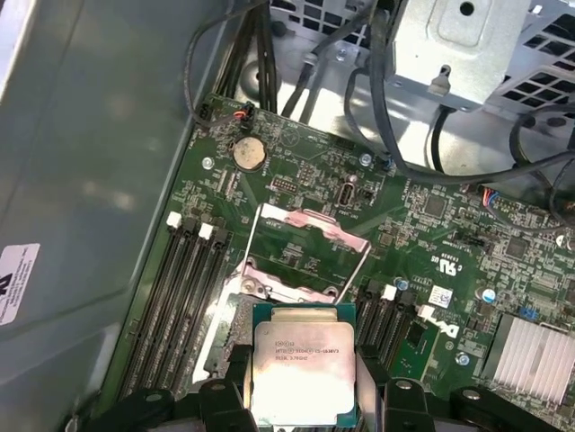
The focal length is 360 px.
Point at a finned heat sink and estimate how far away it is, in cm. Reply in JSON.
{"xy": [531, 360], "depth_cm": 21.5}
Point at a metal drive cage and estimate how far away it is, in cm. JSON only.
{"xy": [468, 46], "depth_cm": 14.6}
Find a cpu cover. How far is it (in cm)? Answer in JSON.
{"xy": [314, 222], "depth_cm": 22.5}
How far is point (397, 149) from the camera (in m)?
0.192
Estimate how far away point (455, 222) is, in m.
0.226
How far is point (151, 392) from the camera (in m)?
0.108
